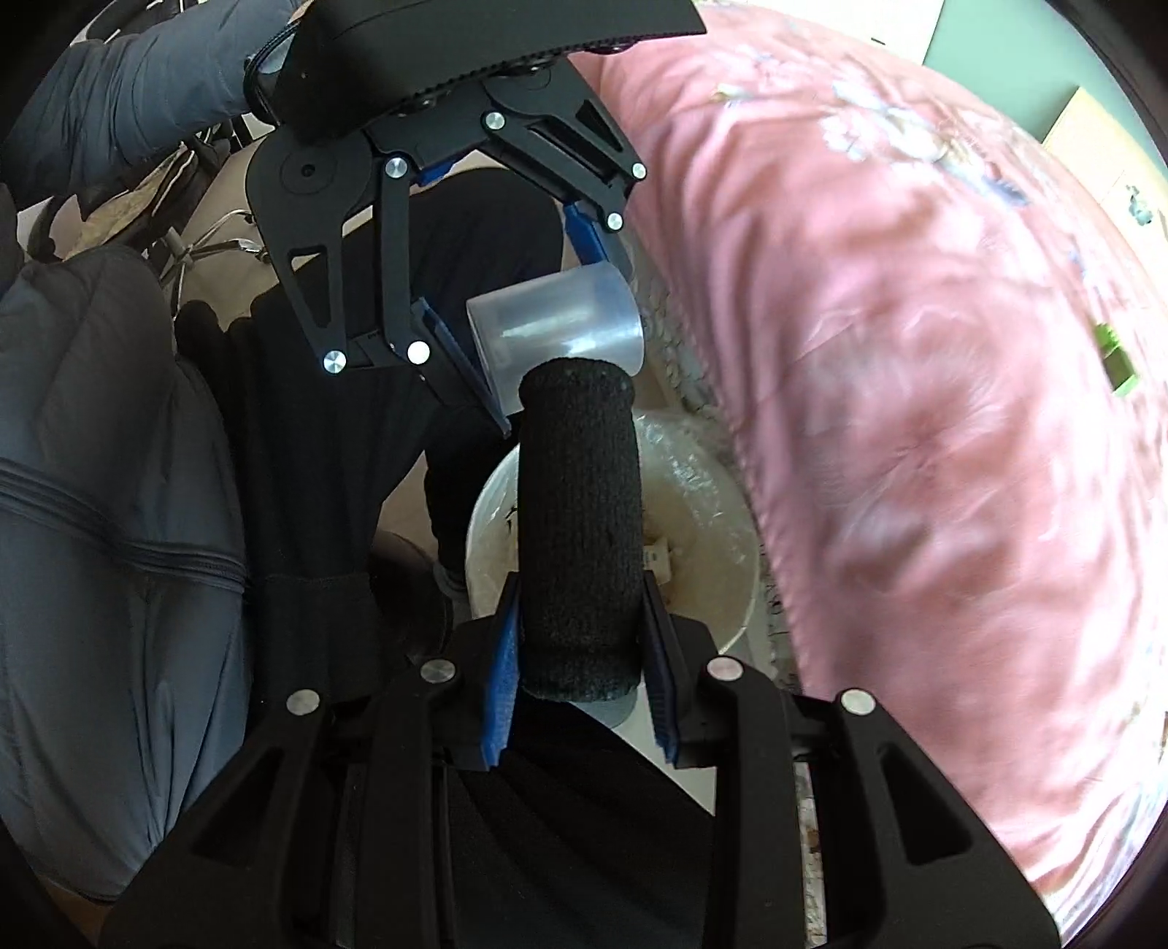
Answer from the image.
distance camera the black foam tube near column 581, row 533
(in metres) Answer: The camera is 0.099m from the black foam tube near column 581, row 533.
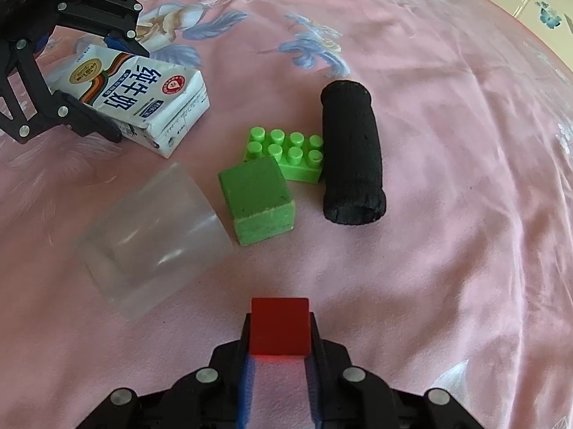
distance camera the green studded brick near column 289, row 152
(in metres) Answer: The camera is 0.141m from the green studded brick near column 289, row 152.
